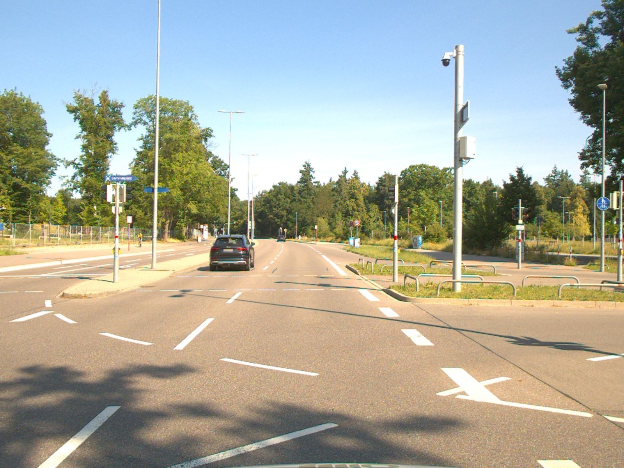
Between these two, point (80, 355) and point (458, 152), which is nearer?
point (80, 355)

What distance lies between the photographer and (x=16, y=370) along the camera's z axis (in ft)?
23.5

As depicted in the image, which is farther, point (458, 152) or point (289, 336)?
point (458, 152)

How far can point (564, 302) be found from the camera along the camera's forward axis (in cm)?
1460

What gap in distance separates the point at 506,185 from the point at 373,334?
41094 millimetres

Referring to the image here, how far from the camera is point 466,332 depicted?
9756 millimetres

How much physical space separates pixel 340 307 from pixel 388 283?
7044 mm

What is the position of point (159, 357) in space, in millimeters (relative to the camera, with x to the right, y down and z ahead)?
(-1893, 1465, 7828)

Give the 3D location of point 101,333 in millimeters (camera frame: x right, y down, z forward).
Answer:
(-3301, 1488, 9881)

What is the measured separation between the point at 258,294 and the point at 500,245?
32015 mm

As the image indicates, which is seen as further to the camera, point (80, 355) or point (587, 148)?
point (587, 148)

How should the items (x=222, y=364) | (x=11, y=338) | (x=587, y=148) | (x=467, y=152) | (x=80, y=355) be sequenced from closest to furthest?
(x=222, y=364), (x=80, y=355), (x=11, y=338), (x=467, y=152), (x=587, y=148)

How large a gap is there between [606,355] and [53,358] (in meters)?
7.06

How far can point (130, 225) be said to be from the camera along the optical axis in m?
57.2

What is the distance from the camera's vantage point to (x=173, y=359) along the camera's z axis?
769 centimetres

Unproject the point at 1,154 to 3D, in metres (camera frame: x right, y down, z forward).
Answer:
(-38.96, -9.55, 79.11)

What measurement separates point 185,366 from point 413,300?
26.6 ft

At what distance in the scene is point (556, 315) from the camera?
40.4 feet

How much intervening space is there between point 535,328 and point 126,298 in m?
9.74

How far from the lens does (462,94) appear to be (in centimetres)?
1612

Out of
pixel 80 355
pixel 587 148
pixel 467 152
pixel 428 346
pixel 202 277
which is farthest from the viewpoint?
pixel 587 148

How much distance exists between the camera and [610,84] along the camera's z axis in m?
35.6

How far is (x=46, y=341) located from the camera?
9.13 metres
